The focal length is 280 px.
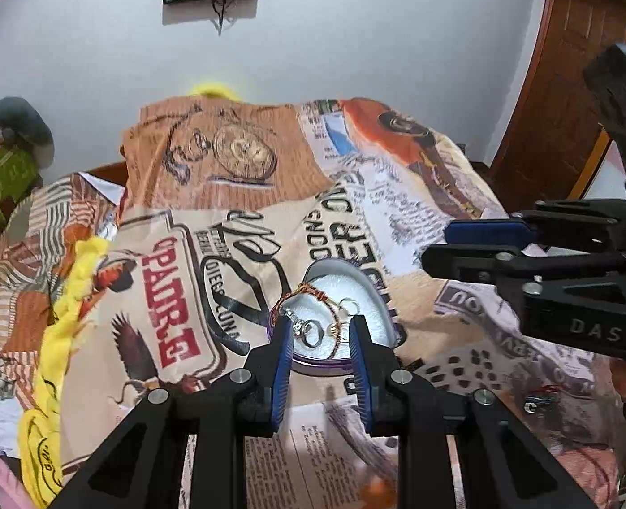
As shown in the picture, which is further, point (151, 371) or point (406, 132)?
point (406, 132)

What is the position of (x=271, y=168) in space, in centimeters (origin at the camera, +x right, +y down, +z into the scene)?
(-7.9, -16.2, 49.9)

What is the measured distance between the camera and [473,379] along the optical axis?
170 millimetres

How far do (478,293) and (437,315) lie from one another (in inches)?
2.02

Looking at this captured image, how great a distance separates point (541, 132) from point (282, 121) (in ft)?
6.104

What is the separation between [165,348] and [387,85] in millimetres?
1575

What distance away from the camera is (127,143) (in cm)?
38.9

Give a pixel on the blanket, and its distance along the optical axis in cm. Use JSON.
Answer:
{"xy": [456, 212], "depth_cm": 39.4}

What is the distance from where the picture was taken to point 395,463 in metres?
0.148

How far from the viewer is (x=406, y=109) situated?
1.423 meters

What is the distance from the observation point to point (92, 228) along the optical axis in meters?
0.569

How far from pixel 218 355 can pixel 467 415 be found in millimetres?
189

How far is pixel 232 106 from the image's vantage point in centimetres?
54.0

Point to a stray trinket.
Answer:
(541, 403)

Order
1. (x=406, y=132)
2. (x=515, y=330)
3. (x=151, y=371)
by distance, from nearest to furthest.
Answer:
(x=151, y=371), (x=515, y=330), (x=406, y=132)

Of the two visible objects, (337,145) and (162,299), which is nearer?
(162,299)

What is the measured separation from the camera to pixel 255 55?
993 millimetres

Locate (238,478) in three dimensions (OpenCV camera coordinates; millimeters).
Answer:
(-17, 50, 44)

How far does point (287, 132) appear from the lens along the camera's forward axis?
0.597m
